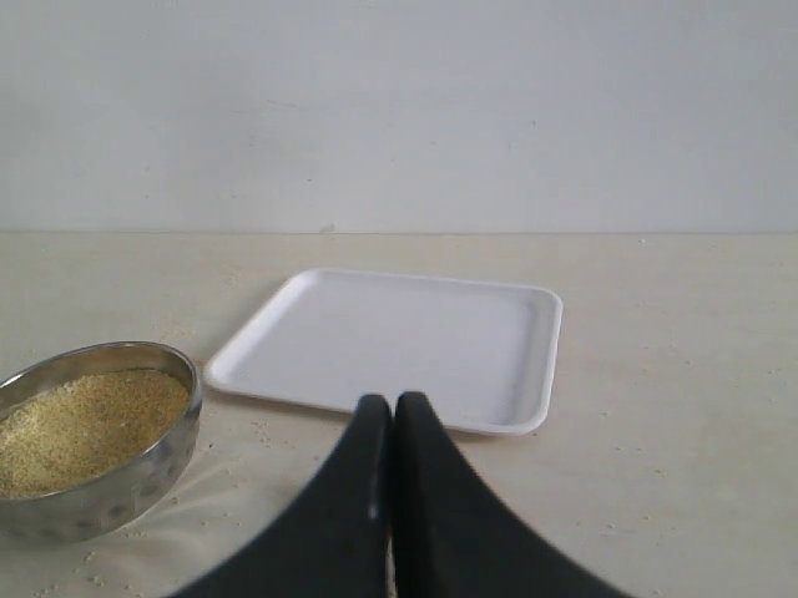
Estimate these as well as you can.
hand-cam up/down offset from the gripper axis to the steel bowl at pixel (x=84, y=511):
Down by 15.1 cm.
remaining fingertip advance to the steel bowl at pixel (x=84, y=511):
15.3 cm.
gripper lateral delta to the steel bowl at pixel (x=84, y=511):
Left by 15.6 cm.
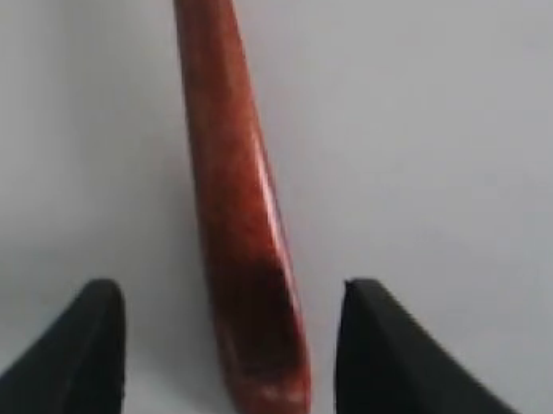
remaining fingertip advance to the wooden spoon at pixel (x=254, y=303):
1.1 cm.
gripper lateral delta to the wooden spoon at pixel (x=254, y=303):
Right by 0.3 cm.
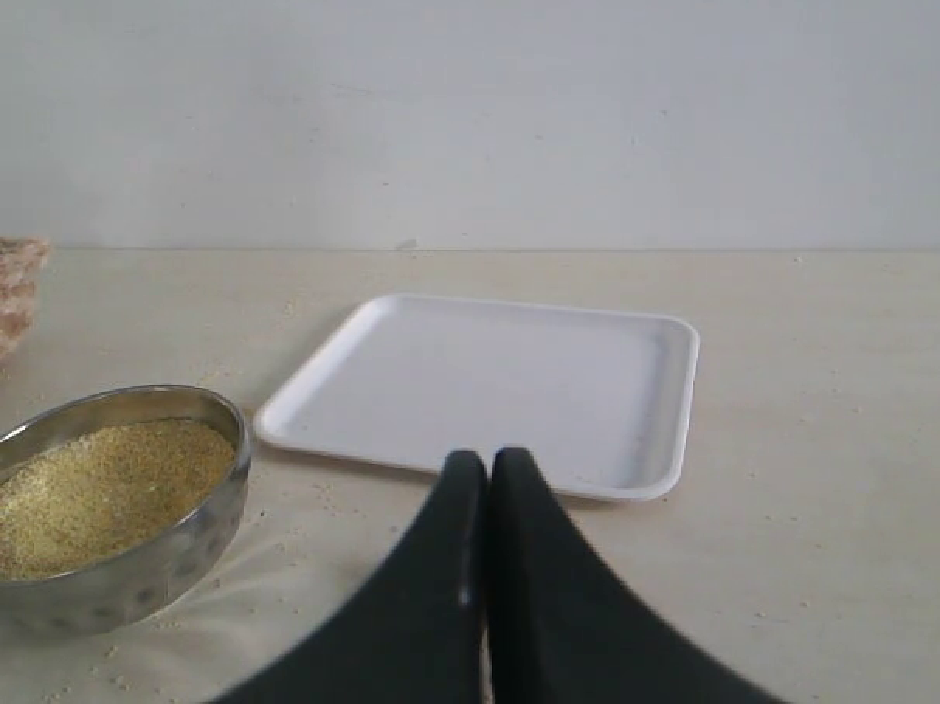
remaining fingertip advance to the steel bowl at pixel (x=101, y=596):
15.2 cm.
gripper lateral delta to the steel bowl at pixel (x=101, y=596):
Left by 15.7 cm.
